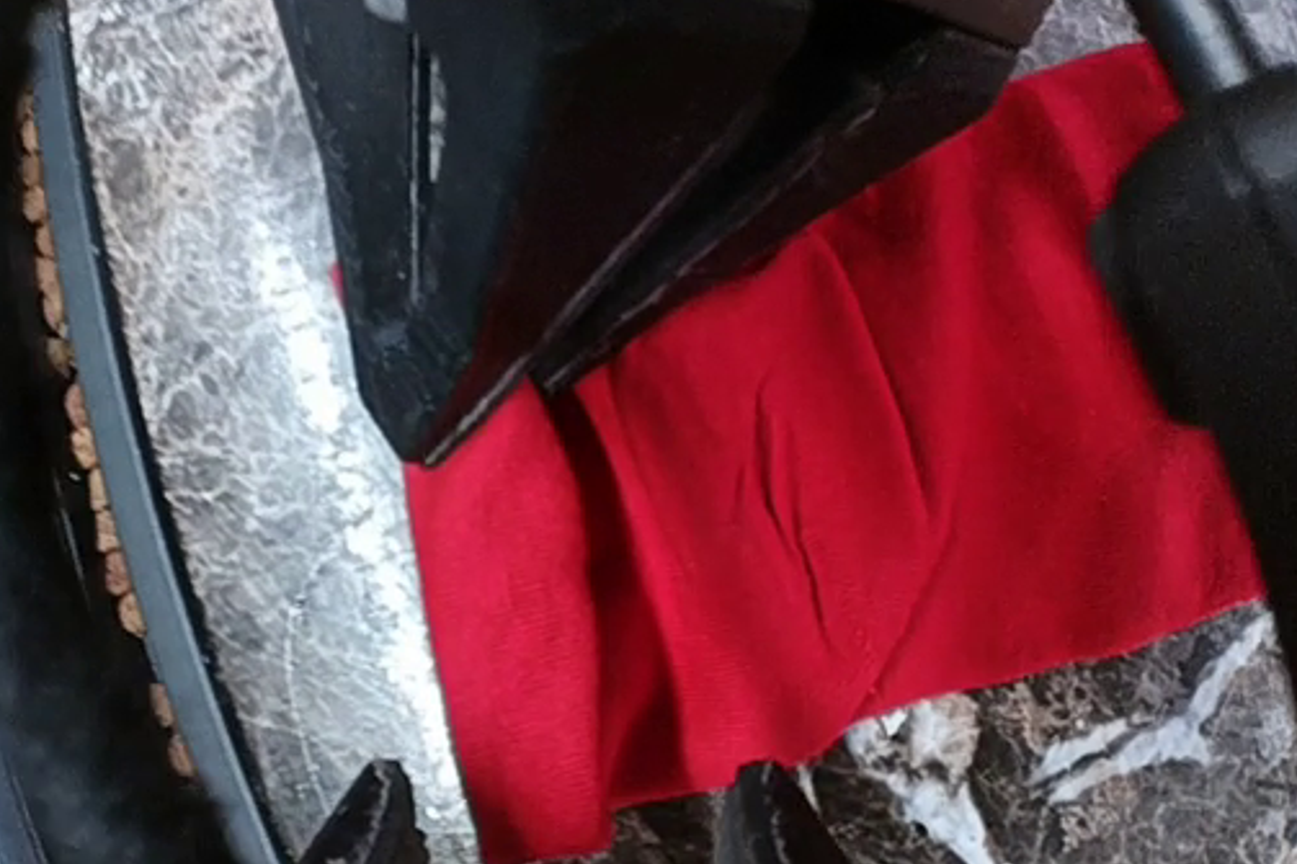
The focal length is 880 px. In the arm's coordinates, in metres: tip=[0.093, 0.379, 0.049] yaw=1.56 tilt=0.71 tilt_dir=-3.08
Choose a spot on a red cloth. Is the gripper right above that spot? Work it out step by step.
Red cloth: pixel (885, 478)
Spot straight below the gripper: (585, 782)
Offset right in the picture ≈ 0.038 m
Offset up in the picture ≈ 0.036 m
Picture right, in the arm's axes = (cos(yaw), sin(yaw)) = (cos(1.56), sin(1.56)) = (0.011, 1.000)
Picture up, in the arm's axes = (-sin(yaw), cos(yaw)) = (-1.000, 0.011)
Move = offset right × picture right + offset up × picture up = 0.038 × (0.011, 1.000) + 0.036 × (-1.000, 0.011) = (-0.036, 0.038) m
Target = tip + move = (0.093, 0.379) + (-0.036, 0.038) = (0.057, 0.417) m
Length of the move = √((-0.036)² + 0.038²) = 0.052 m
Lined up (within 0.02 m)? 0.052 ≥ 0.02, so no
